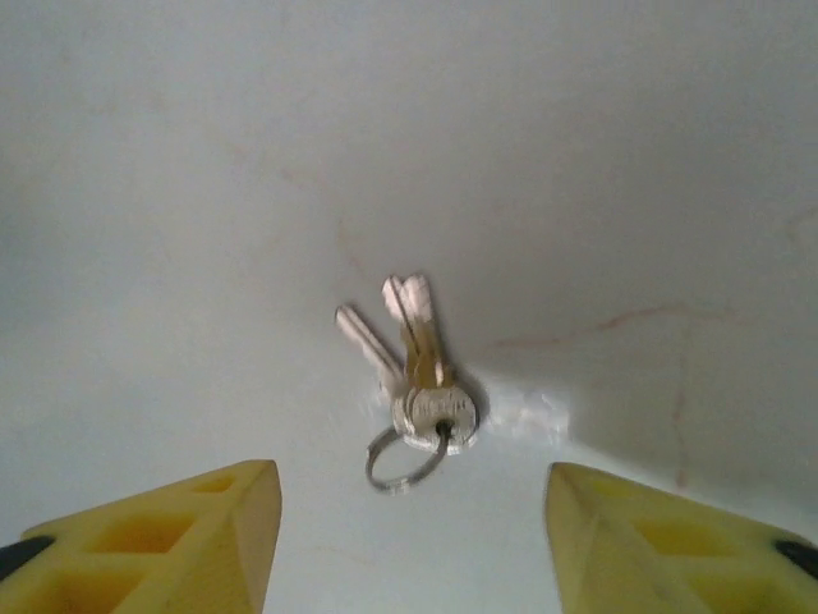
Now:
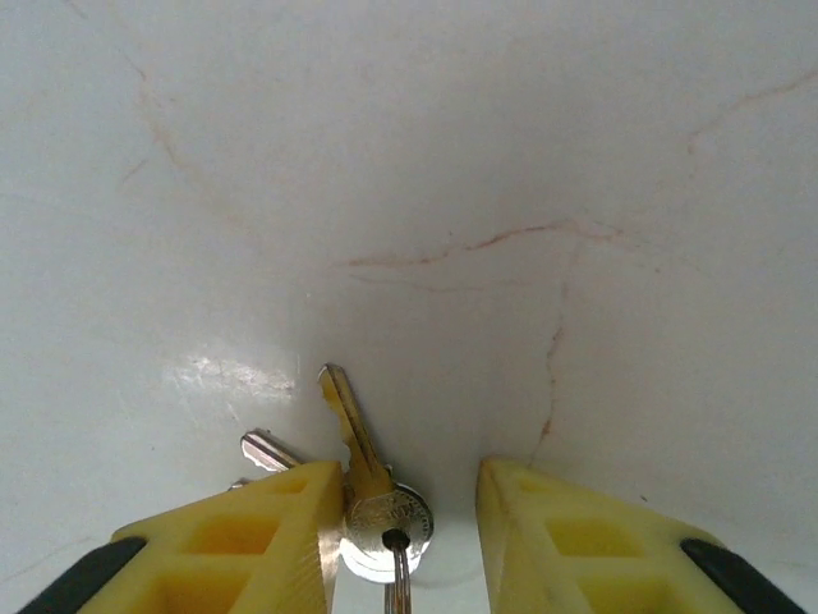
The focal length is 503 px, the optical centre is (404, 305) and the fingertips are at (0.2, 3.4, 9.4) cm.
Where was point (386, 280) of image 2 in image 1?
[522, 355]
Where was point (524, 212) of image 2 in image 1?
[636, 299]
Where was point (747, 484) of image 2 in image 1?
out of view
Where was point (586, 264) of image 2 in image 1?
[698, 339]
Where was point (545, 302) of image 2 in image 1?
[663, 371]
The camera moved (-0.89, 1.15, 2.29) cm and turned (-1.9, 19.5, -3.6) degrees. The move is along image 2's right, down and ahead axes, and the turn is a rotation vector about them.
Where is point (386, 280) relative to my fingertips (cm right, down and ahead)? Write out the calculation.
Match in image 1: (522, 355)
Lens distortion: small
Without the rotation = (522, 355) rotated by (1.9, -19.5, 3.6) degrees = (346, 339)
Disparity in y = 339 - 280 = 59 px
Pixels from centre = 339 - 305 = 34 px
Depth = (focal length * move down - pixels from centre * move ahead) / disparity = (503 * 1.15 - 34 * 2.29) / 59 = (578.45 - 77.86) / 59 = 500.59 / 59 = 8.5 cm
Right of the camera = (x - centre x) * depth / focal length = (386 - 404) * 8.5 / 503 = -0.3 cm
Down from the camera = (y - centre y) * depth / focal length = (280 - 305) * 8.5 / 503 = -0.4 cm
From the fingertips = (right, down, depth) - fingertips = (-0.3, -0.4, 8.5) - (0.2, 3.4, 9.4) = (-0.5, -3.8, -0.9) cm
Between the fingers? no
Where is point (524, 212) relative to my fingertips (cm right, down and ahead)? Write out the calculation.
Match in image 1: (636, 299)
Lens distortion: small
Without the rotation = (636, 299) rotated by (1.9, -19.5, 3.6) degrees = (451, 292)
Disparity in y = 292 - 212 = 80 px
Pixels from centre = 292 - 305 = -13 px
Depth = (focal length * move down - pixels from centre * move ahead) / disparity = (503 * 1.15 - (-13) * 2.29) / 80 = (578.45 - (-29.77)) / 80 = 608.22 / 80 = 7.6 cm
Right of the camera = (x - centre x) * depth / focal length = (524 - 404) * 7.6 / 503 = 1.8 cm
Down from the camera = (y - centre y) * depth / focal length = (212 - 305) * 7.6 / 503 = -1.4 cm
From the fingertips = (right, down, depth) - fingertips = (1.8, -1.4, 7.6) - (0.2, 3.4, 9.4) = (1.6, -4.8, -1.8) cm
Between the fingers? no
